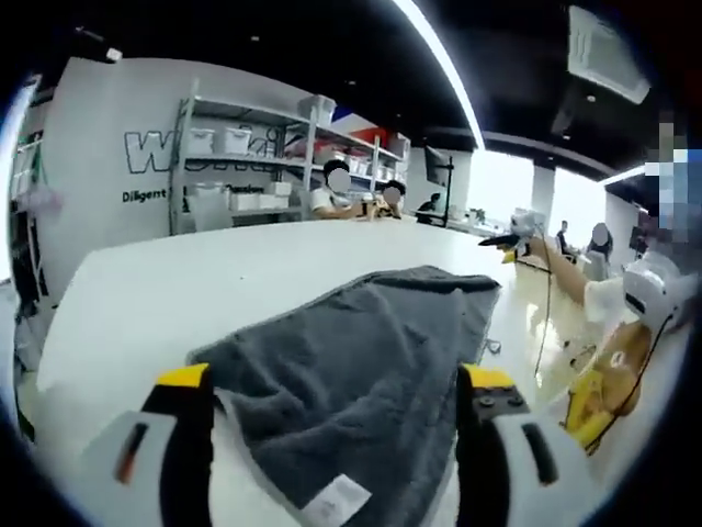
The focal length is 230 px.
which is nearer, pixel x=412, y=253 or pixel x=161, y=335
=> Pixel x=161, y=335.
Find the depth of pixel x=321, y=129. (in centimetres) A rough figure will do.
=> 266 cm.
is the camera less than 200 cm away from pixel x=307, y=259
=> Yes.
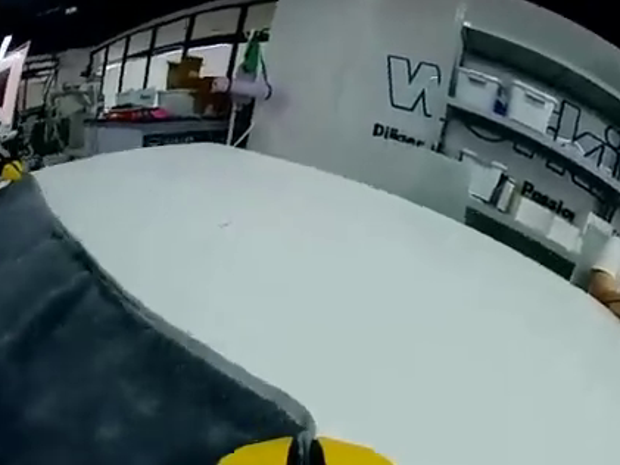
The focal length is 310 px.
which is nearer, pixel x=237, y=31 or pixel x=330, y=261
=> Pixel x=330, y=261.
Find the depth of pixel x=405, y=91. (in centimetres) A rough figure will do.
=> 230 cm.
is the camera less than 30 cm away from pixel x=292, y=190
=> No.
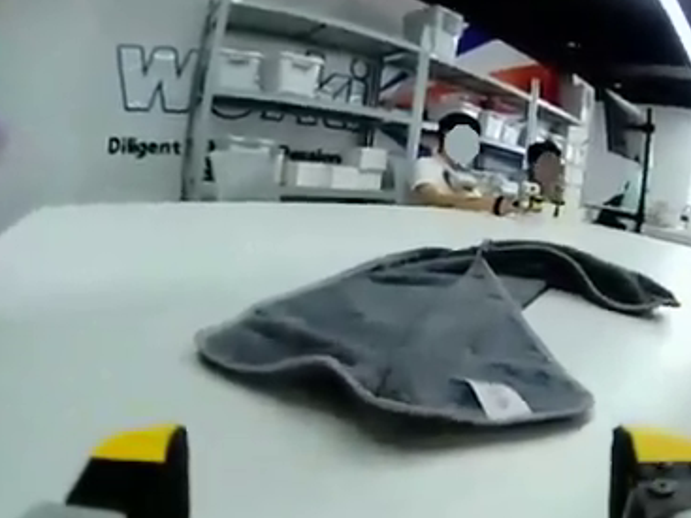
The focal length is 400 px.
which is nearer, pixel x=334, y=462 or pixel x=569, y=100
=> Pixel x=334, y=462.
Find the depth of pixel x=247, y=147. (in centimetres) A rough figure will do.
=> 236 cm.
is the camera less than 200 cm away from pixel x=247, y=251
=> Yes.
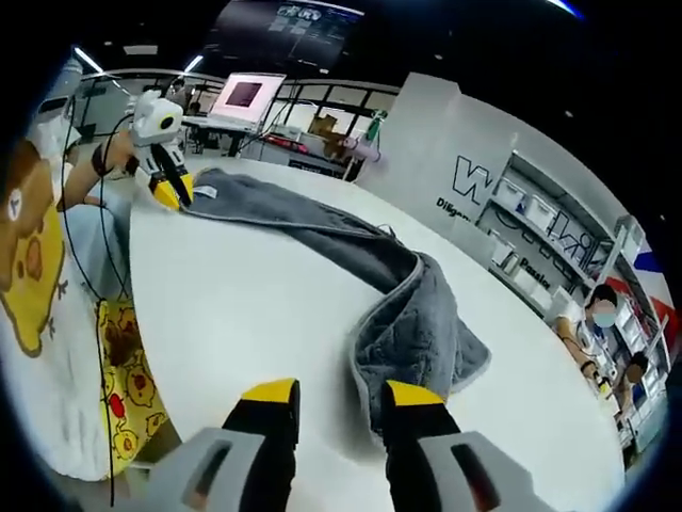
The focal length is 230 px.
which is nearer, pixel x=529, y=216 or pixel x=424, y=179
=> Pixel x=529, y=216.
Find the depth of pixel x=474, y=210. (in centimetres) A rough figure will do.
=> 230 cm.
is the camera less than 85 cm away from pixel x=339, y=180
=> No.
